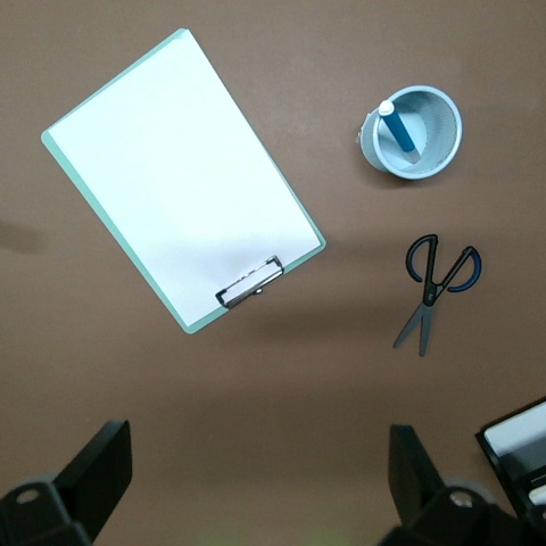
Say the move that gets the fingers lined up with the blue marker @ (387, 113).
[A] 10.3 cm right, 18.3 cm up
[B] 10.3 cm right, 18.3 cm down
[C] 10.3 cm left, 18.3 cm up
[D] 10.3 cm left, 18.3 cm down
A
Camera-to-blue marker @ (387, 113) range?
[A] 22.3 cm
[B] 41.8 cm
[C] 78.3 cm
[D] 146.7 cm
B
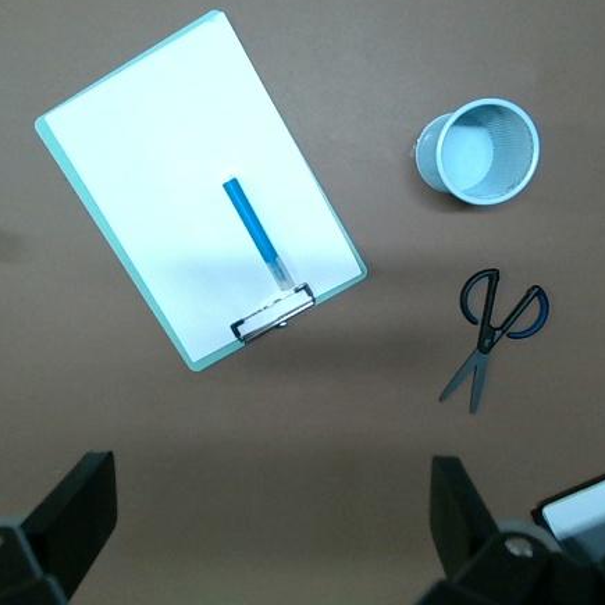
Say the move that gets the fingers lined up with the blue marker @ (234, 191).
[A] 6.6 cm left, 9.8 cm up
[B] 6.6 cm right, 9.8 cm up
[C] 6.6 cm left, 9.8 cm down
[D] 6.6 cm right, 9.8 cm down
A
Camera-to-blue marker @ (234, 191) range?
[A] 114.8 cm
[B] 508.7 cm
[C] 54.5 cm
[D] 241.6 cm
C
